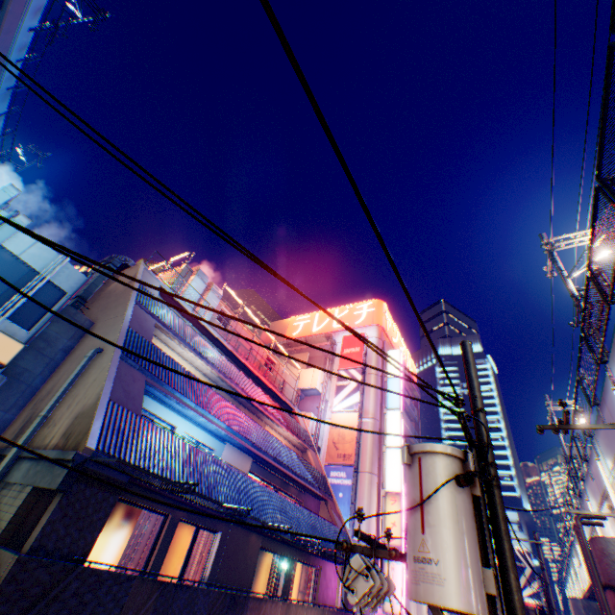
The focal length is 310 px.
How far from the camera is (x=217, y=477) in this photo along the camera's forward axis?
11.1 m

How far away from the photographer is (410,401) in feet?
128

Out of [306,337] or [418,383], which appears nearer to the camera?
[418,383]

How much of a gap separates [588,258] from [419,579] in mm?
8127

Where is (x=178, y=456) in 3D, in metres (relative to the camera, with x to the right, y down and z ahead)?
(-4.15, 4.80, 9.88)

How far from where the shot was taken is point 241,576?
1196 centimetres

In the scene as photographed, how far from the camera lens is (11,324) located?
8.72m

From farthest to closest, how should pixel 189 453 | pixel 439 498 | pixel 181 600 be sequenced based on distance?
pixel 189 453, pixel 181 600, pixel 439 498

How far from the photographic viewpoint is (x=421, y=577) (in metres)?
3.31

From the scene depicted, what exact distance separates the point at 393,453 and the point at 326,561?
36.8 ft

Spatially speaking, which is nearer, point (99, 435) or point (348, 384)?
point (99, 435)

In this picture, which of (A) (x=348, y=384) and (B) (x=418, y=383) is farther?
(A) (x=348, y=384)

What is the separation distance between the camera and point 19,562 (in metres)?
5.91

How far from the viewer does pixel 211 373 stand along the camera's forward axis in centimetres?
1706

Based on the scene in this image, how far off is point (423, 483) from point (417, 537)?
57cm

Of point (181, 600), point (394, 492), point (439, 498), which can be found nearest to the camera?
point (439, 498)

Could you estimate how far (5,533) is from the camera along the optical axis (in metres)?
6.63

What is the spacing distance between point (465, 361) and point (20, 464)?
11.1 meters

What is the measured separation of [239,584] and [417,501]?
12176 mm

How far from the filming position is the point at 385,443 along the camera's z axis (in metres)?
27.1

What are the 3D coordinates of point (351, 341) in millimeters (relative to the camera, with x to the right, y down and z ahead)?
(4746, 3703, 33375)

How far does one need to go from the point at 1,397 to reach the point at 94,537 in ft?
21.0

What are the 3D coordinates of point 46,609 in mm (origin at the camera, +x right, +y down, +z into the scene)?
(-5180, 6001, 6105)
